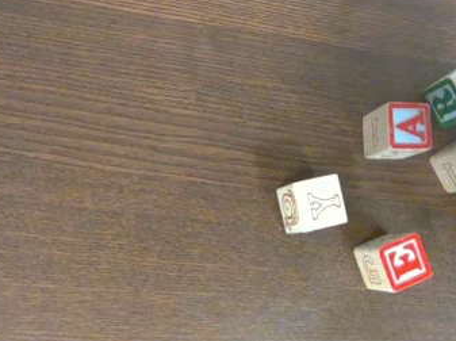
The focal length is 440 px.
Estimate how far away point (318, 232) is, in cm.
29.5
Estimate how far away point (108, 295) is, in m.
0.27
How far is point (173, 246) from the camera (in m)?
0.28
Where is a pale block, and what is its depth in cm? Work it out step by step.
Pixel: (310, 198)
Edge pixels: (282, 211), (342, 197)
Span in pixels = √((342 - 282)² + (211 - 197)²) = 62 px
True span ≈ 3.7 cm
Distance from the camera = focal length · true span / span in pixels = 440 · 3.7 / 62 = 26.3 cm
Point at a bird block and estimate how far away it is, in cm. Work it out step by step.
Pixel: (397, 126)
Edge pixels: (363, 130), (430, 130)
Span in pixels = 430 - 363 = 67 px
True span ≈ 4.1 cm
Distance from the camera = focal length · true span / span in pixels = 440 · 4.1 / 67 = 26.9 cm
